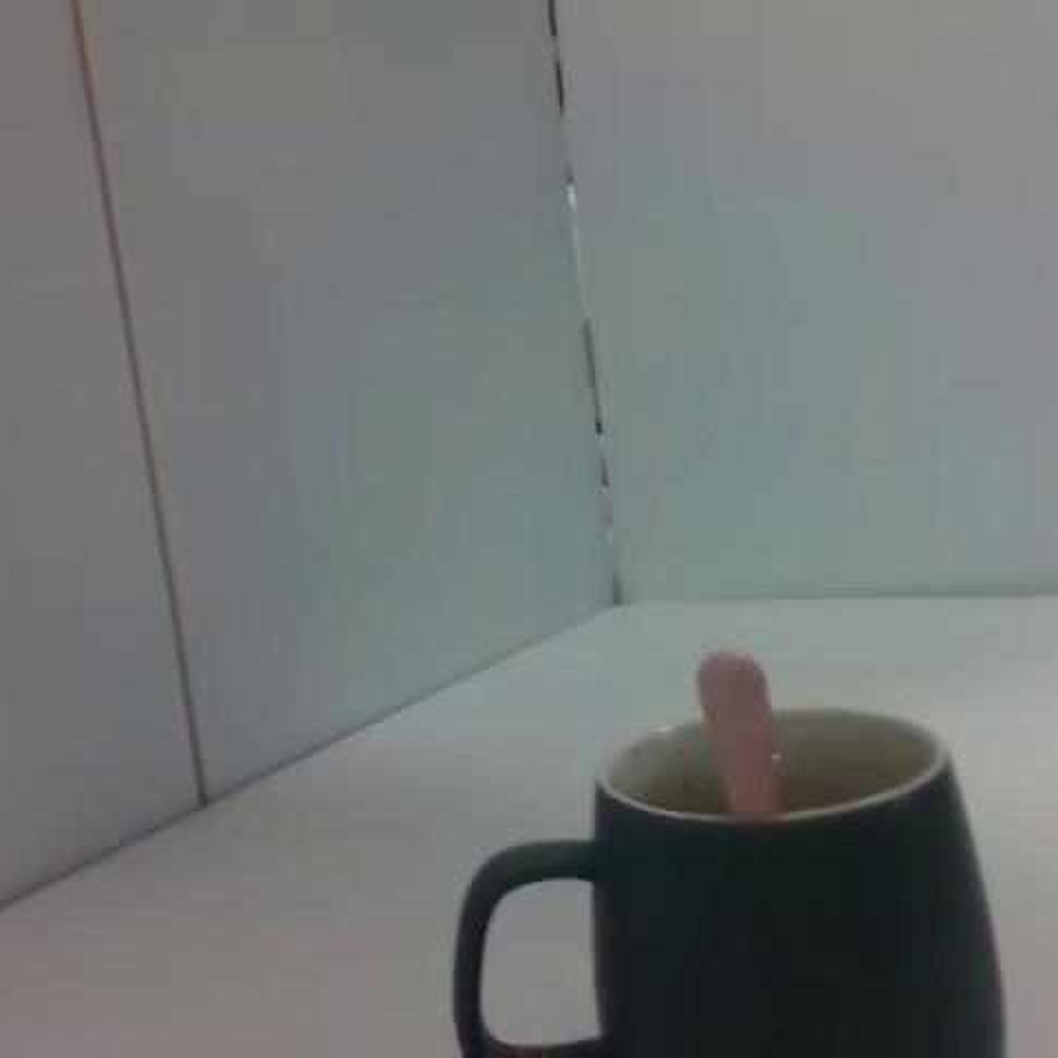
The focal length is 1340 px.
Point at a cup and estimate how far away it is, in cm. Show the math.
Position in the image: (792, 929)
Edge pixels: (472, 883), (981, 883)
Apparent span = 981 − 472 = 509 px
Real span ≈ 11.2 cm
Depth = focal length × real span / apparent span = 1340 × 11.2 / 509 = 29.5 cm
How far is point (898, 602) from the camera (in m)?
0.832
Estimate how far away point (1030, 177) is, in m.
0.751
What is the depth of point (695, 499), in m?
0.887
